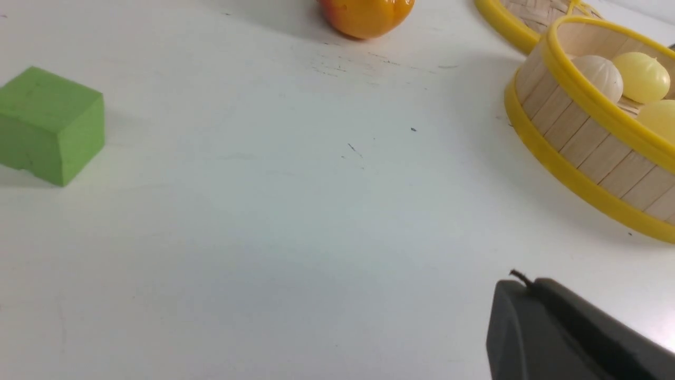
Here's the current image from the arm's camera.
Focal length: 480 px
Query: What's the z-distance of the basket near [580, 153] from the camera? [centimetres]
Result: Estimated at 35 cm.
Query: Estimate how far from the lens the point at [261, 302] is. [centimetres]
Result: 21 cm.
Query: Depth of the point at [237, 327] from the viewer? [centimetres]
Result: The camera is 20 cm from the point at [237, 327].
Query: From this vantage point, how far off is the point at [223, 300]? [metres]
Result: Estimated at 0.21 m.
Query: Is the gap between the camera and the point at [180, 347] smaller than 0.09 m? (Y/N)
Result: N.
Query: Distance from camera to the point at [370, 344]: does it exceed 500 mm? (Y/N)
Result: N.
